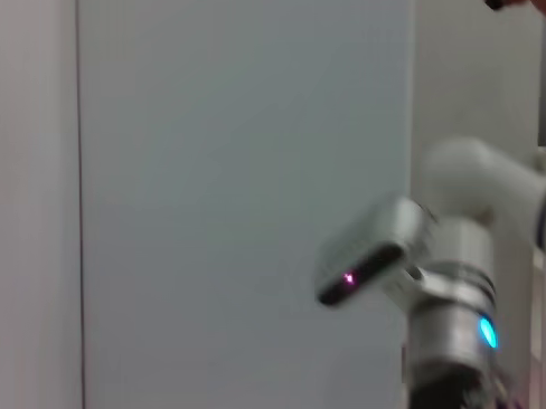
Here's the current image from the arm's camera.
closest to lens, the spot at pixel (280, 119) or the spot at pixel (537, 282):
spot at pixel (280, 119)
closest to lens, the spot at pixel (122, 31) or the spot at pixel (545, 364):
spot at pixel (122, 31)
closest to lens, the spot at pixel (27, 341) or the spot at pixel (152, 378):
spot at pixel (27, 341)
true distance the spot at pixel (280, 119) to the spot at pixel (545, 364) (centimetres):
119.1
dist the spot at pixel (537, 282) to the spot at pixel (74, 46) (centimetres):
127.1
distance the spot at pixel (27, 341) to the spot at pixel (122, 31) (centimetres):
35.0
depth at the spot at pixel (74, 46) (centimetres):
77.5
